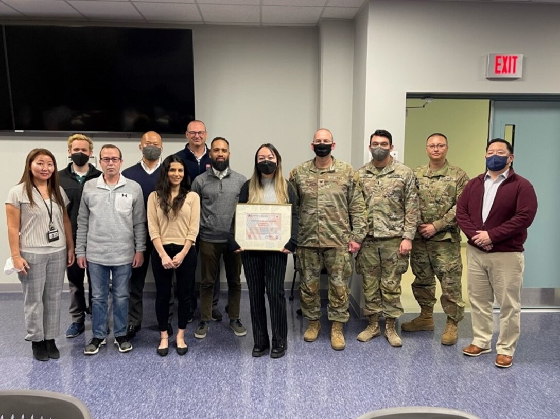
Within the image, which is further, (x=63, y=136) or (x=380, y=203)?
(x=63, y=136)

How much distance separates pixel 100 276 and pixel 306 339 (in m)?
1.67

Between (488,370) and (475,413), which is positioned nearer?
(475,413)

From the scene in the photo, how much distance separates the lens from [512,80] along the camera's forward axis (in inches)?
143

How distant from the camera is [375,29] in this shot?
3547mm

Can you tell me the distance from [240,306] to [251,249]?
4.79 feet

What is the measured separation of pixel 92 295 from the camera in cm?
297

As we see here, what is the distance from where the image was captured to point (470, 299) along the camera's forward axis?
3051mm

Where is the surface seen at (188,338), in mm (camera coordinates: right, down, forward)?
(-760, 1068, 3305)

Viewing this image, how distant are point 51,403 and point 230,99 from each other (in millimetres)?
3724

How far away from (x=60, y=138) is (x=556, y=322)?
5.25 meters

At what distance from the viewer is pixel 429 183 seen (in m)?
3.25

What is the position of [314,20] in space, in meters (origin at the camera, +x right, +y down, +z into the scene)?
(0.35, -1.94, 4.09)

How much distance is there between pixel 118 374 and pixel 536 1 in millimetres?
4559

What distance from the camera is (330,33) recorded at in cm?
407

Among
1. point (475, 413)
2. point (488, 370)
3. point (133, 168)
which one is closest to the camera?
point (475, 413)

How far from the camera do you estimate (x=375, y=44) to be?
11.7ft

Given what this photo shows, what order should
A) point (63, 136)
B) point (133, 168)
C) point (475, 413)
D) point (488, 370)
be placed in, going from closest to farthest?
point (475, 413), point (488, 370), point (133, 168), point (63, 136)

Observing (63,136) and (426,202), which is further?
(63,136)

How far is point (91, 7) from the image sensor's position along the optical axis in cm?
375

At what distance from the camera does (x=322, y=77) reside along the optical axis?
413 cm

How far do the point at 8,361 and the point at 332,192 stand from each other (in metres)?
2.68

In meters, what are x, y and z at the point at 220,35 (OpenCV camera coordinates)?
(-0.64, -1.88, 4.30)
